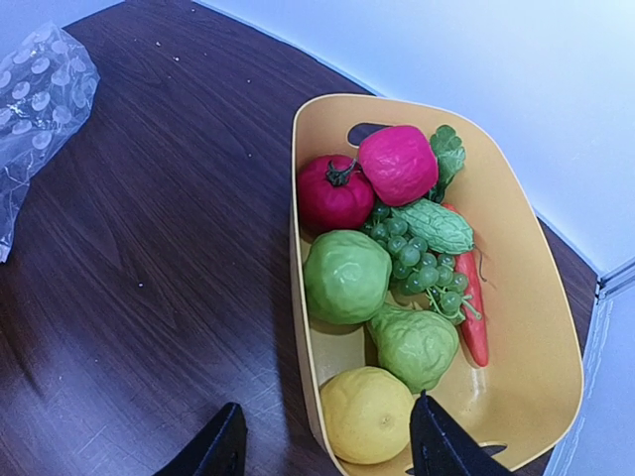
alignment offset from the gripper's centerline to the tomato near (335,195) = right 9mm and up 3mm
lateral move to align with the basket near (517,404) = right 167mm
the lemon fingertip range = 123mm
Wrist-cam up/down from the gripper's centerline toward the basket = down
camera depth of the basket = 233mm
